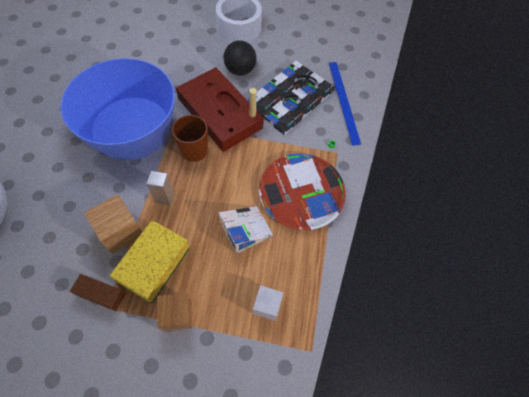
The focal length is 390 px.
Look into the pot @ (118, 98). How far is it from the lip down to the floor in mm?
76
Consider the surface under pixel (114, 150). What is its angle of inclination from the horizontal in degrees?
74
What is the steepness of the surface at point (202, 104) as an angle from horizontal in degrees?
0
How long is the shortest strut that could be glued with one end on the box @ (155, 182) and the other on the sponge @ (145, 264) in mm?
46
